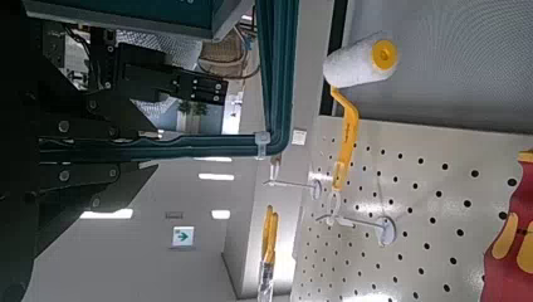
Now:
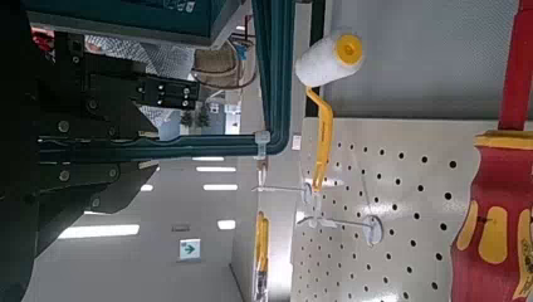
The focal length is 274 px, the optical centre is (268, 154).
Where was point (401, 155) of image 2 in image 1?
[421, 160]
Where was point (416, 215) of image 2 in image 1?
[432, 220]
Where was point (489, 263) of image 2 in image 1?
[527, 273]
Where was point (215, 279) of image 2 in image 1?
[207, 268]
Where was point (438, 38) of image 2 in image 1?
[466, 48]
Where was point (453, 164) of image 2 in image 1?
[475, 173]
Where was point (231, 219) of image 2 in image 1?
[226, 209]
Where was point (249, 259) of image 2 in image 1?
[242, 249]
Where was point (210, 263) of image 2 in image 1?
[202, 251]
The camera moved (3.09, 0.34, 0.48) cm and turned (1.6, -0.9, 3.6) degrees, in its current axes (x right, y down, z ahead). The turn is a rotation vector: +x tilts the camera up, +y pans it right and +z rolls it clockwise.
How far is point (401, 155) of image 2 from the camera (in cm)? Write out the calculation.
Same point in image 1: (421, 160)
Lens distortion: small
With the camera's turn undone = (421, 160) rotated by (-1.6, 0.9, -3.6) degrees = (427, 158)
Parallax in x = 427 - 401 = 26 px
Pixels from centre = 427 - 268 = 159 px
Depth = (focal length · move right - pixels from centre · move ahead) / parallax = (274 · 3.09 - 159 · 0.48) / 26 = (846.66 - 76.32) / 26 = 770.34 / 26 = 29.6 cm
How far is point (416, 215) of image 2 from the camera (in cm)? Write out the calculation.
Same point in image 1: (432, 220)
Lens distortion: small
With the camera's turn undone = (432, 220) rotated by (-1.6, 0.9, -3.6) degrees = (443, 218)
Parallax in x = 443 - 416 = 27 px
Pixels from centre = 443 - 268 = 175 px
Depth = (focal length · move right - pixels from centre · move ahead) / parallax = (274 · 3.09 - 175 · 0.48) / 27 = (846.66 - 84) / 27 = 762.66 / 27 = 28.2 cm
